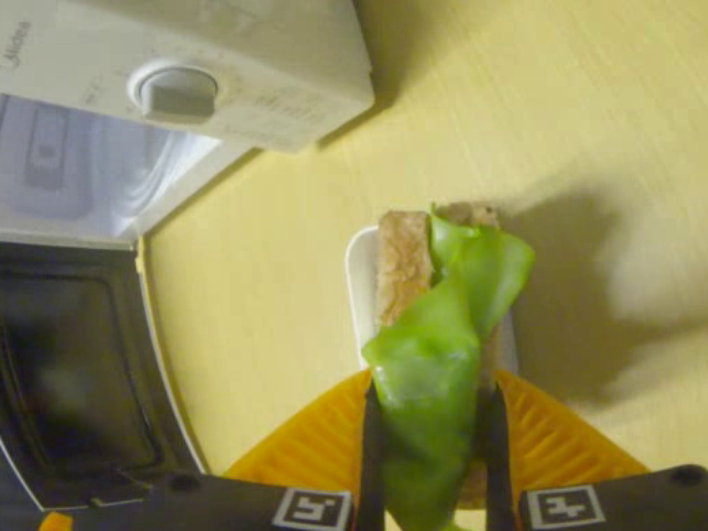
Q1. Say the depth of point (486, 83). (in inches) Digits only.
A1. 8.3

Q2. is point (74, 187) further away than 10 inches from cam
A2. Yep.

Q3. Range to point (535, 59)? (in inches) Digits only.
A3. 7.5

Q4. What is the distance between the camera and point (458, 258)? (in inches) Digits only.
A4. 4.6

